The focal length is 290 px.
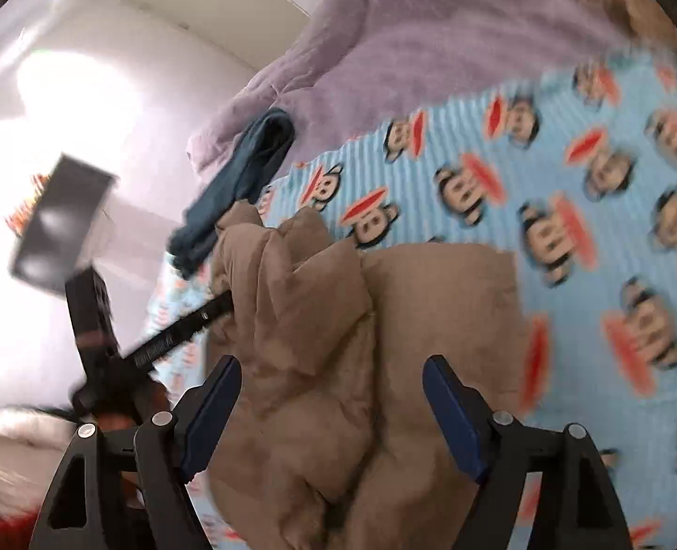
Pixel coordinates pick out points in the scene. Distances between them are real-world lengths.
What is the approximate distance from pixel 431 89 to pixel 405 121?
0.194ft

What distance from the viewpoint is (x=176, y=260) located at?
0.59 metres

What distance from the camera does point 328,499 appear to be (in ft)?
0.55

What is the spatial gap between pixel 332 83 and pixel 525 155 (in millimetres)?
325

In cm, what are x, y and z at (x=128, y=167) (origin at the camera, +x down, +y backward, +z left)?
(-60.7, -119.9, 114.7)

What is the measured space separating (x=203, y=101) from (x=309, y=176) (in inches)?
70.12

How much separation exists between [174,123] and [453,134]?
5.893 ft

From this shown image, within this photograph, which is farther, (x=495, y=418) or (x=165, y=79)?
(x=165, y=79)

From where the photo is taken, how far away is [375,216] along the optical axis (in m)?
0.32

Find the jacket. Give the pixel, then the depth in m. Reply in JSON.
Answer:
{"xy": [319, 340], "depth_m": 0.187}

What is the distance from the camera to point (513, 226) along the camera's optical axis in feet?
0.71

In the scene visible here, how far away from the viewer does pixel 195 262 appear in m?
0.57

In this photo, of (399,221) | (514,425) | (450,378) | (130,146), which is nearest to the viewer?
(514,425)

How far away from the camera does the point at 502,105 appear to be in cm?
25.0

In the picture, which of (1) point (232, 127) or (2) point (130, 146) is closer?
(1) point (232, 127)

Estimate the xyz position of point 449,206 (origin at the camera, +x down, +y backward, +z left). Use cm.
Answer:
(-6.7, -26.3, -10.8)

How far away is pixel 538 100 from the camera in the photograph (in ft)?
0.72

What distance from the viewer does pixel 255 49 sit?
1.67m
